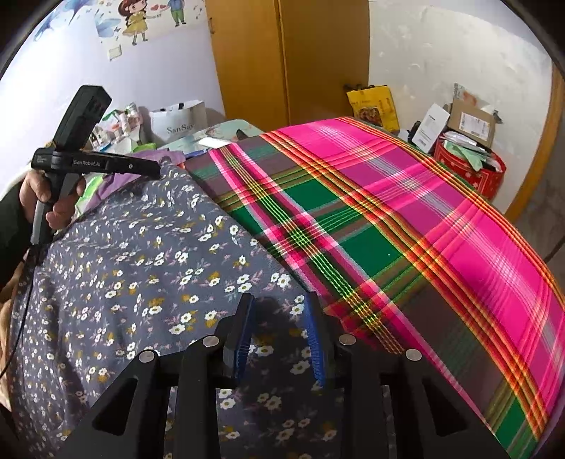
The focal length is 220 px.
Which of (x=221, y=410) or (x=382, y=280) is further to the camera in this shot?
(x=382, y=280)

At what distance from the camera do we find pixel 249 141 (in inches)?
11.10

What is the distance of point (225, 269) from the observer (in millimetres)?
146

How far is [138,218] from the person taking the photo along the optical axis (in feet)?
0.610

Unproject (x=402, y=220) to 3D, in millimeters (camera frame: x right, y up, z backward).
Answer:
(105, 19, -170)

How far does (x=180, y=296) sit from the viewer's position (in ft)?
0.444

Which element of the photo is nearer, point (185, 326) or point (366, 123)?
point (185, 326)

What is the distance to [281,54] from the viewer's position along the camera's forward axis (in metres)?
0.628

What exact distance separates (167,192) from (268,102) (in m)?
0.902

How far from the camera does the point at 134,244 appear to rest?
0.166m

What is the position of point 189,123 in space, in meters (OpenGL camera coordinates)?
(-0.566, 0.726, -1.099)

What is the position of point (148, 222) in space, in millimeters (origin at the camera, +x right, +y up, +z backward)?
(-126, 19, -178)

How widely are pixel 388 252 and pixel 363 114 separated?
107.4 centimetres

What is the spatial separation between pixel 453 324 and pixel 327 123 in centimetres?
32.5

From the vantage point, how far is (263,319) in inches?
4.82

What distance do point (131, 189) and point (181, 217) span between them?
111 mm

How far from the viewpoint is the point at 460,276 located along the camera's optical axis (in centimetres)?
13.0

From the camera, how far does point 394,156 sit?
23.6cm

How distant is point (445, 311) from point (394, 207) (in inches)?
4.11

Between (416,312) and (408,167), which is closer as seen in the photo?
(416,312)

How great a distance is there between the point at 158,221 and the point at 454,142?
91.6 cm

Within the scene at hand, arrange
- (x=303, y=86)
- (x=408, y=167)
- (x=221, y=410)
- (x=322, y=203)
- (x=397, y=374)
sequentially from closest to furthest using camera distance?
(x=397, y=374)
(x=221, y=410)
(x=322, y=203)
(x=408, y=167)
(x=303, y=86)

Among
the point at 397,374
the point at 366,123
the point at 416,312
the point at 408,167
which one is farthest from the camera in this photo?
the point at 366,123
